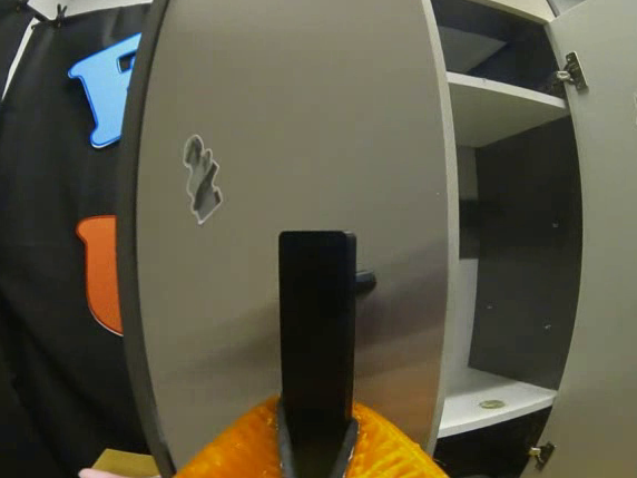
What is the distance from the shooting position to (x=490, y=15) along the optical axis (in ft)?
0.54

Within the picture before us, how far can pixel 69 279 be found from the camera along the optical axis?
1.105ft

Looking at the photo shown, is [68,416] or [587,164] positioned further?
[68,416]

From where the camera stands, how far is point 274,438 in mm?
99

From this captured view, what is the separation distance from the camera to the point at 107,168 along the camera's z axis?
1.159 feet

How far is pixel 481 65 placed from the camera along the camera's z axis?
25.9 centimetres

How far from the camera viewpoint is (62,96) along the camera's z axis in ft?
1.09

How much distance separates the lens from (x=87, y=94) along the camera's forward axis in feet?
1.12

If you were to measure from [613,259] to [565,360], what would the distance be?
0.287 ft

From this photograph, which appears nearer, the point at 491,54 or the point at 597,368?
the point at 597,368

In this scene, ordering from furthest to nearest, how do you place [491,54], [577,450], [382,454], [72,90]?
[72,90], [491,54], [577,450], [382,454]

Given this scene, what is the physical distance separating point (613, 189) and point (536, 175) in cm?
7.7

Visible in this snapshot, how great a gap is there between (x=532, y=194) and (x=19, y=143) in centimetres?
55.2

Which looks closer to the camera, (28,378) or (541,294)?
(541,294)

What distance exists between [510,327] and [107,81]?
1.730 feet

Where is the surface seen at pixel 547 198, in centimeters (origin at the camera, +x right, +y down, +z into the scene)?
(16.2, -3.3, 21.4)

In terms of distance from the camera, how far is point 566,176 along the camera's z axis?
19.5cm

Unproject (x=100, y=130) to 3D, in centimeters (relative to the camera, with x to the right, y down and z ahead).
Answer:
(-25.9, -14.7, 35.0)

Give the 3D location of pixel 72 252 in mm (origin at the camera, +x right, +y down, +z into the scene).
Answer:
(-281, 17, 339)

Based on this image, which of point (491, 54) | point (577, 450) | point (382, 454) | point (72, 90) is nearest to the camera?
point (382, 454)

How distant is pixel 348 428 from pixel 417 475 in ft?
0.11

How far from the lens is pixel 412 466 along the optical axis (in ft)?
0.27

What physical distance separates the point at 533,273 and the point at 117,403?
469mm
